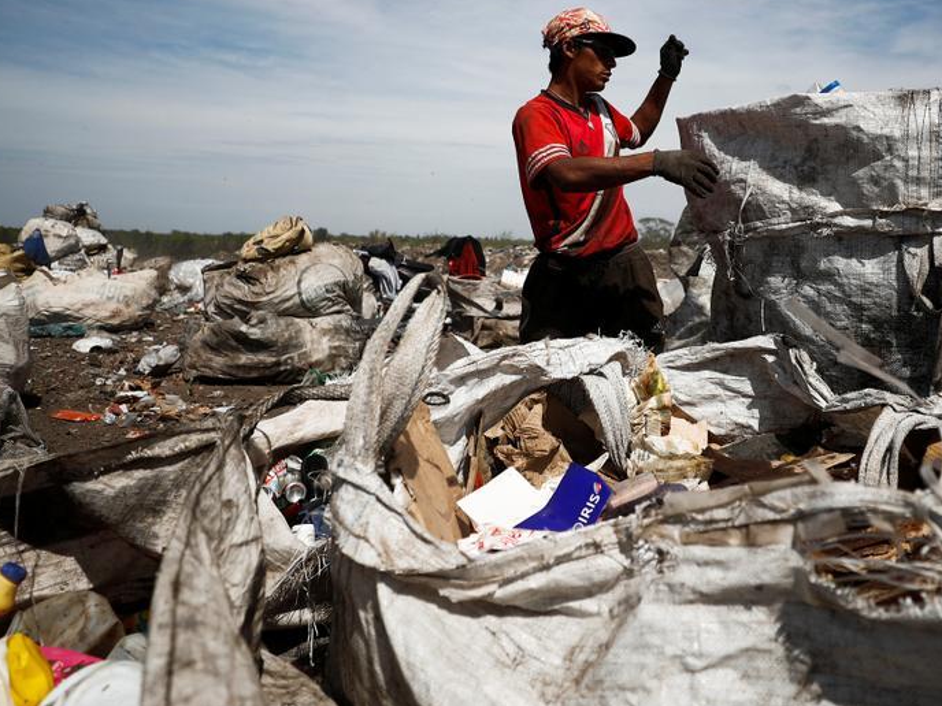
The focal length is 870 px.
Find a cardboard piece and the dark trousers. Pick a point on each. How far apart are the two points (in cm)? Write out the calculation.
Cardboard piece: at (429, 476), depth: about 149.4 cm
Dark trousers: at (593, 296), depth: about 242.2 cm
Gap across the image: about 39.6 cm
Depth gap = 242.2 - 149.4 = 92.8 cm
Distance = sqrt(gap across the image^2 + depth gap^2) = sqrt(39.6^2 + 92.8^2) = 100.9 cm
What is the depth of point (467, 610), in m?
1.167
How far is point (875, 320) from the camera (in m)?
1.835
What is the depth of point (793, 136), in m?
1.883
